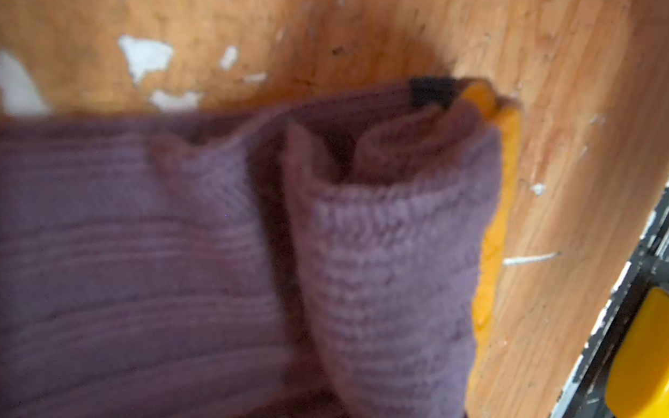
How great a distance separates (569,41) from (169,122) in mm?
84

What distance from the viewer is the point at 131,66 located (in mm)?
61

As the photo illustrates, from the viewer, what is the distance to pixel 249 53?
2.45 inches

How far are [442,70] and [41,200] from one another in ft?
0.229

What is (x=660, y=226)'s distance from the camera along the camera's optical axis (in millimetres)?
117

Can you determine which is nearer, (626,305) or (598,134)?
(598,134)

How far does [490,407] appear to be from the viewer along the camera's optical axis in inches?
5.07

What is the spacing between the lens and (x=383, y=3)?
62mm

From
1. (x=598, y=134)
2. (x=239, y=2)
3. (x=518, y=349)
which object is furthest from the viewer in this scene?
(x=518, y=349)

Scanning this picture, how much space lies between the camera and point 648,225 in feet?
0.376

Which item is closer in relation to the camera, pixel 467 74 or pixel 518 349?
pixel 467 74

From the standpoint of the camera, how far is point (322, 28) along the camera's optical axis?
6.2 cm

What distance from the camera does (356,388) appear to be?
58 millimetres

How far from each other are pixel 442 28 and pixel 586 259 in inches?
3.51

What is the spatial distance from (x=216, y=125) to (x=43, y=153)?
0.076 ft

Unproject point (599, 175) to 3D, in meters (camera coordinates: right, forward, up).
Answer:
(0.078, 0.093, 0.009)

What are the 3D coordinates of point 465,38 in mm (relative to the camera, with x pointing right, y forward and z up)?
(27, 68, 33)

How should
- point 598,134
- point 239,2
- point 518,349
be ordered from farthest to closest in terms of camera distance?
point 518,349 → point 598,134 → point 239,2

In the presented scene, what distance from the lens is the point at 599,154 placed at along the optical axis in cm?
8.9

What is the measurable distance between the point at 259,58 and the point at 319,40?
11mm

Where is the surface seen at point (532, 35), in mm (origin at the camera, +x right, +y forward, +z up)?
(44, 70, 36)

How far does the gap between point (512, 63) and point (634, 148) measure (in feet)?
0.181

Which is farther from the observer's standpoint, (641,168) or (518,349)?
(518,349)
